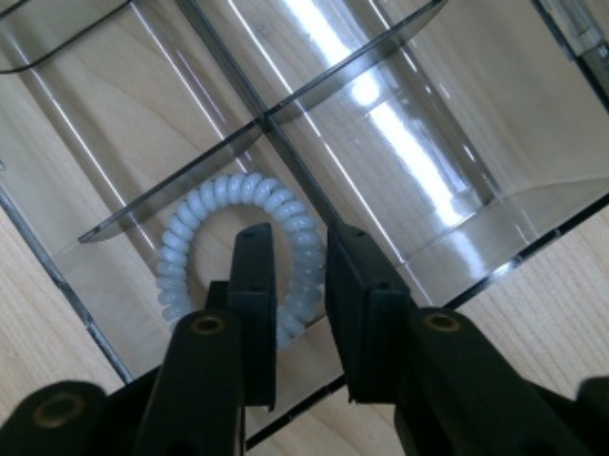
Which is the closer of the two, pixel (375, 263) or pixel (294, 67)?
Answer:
Pixel (375, 263)
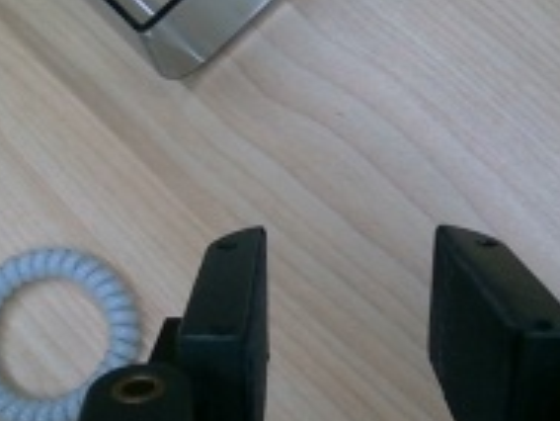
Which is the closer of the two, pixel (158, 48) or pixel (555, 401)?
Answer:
Pixel (555, 401)
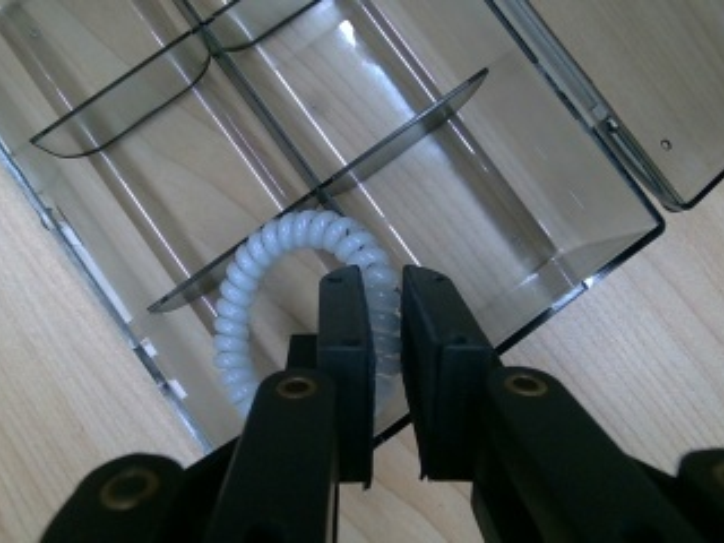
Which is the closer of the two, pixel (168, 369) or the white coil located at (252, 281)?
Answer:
The white coil located at (252, 281)
